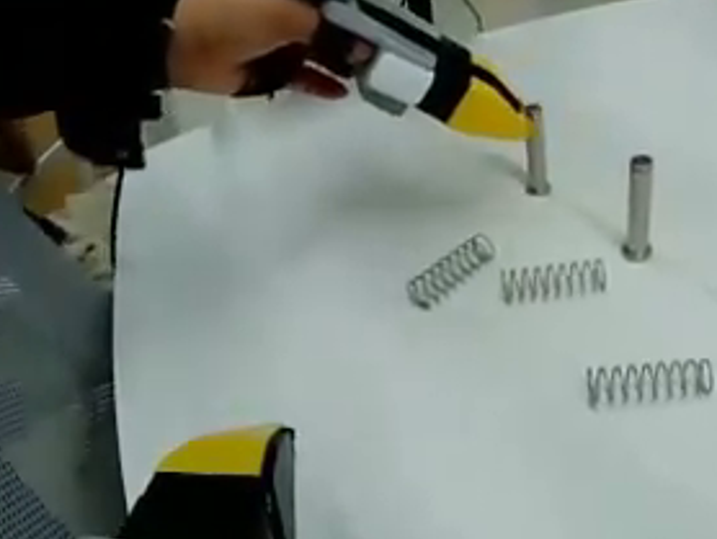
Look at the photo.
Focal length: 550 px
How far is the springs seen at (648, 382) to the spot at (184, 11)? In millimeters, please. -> It's about 284 millimeters.
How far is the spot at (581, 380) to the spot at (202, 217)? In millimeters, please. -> It's about 307 millimeters.
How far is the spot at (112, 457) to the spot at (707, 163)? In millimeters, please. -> It's about 414 millimeters.
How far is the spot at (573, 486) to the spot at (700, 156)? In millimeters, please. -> It's about 265 millimeters.
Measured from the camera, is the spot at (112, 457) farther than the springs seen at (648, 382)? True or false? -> True.
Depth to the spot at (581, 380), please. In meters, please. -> I'd estimate 0.214 meters.
